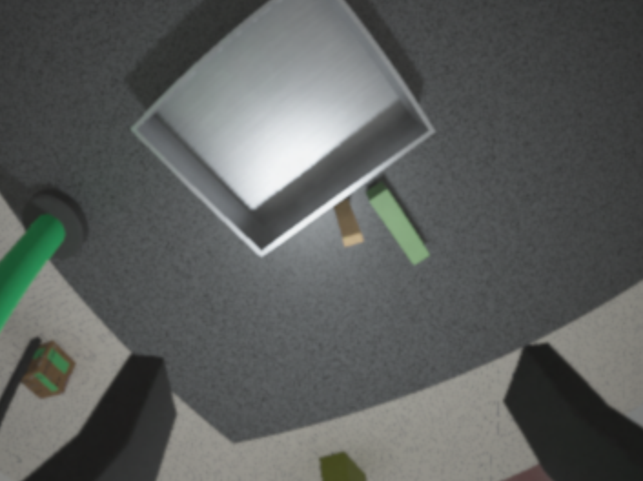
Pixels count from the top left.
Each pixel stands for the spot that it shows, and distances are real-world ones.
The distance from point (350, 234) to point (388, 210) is 72 millimetres.
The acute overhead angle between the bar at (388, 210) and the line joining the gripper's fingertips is 53 deg.
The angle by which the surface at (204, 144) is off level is 0 deg.
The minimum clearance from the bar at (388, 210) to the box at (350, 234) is 20 millimetres.
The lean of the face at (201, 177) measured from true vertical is 2 deg.
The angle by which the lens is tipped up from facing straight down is 33 deg.
